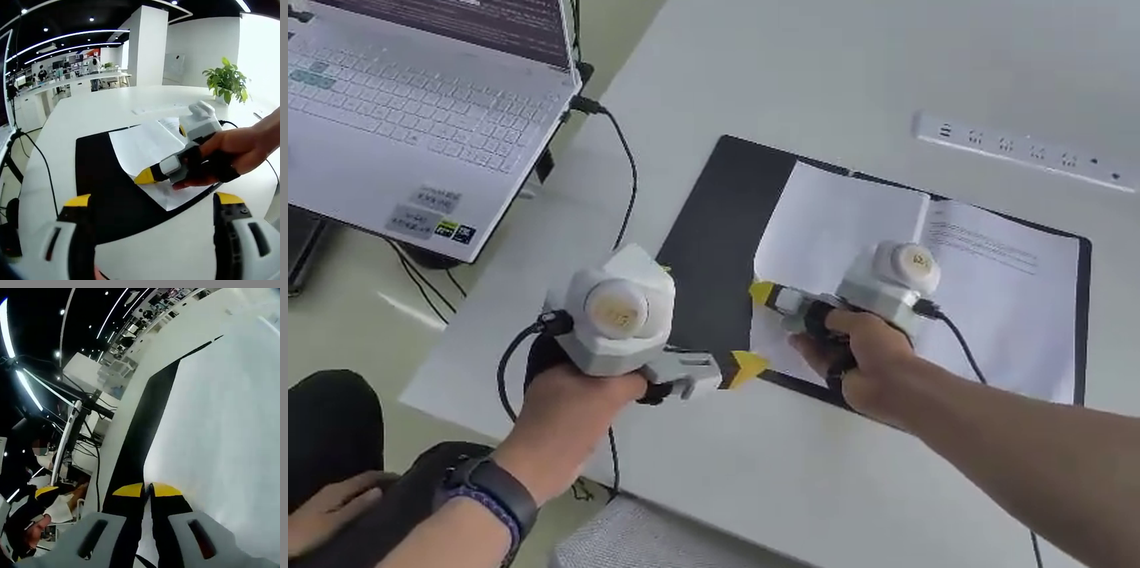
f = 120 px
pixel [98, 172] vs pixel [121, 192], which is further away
pixel [98, 172]
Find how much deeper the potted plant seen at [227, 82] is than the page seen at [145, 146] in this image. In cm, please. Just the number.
29.8
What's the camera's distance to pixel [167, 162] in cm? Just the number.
19.0
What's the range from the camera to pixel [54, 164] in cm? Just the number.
27.3
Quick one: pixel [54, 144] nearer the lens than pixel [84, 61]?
Yes
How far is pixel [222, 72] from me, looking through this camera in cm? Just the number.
66.2
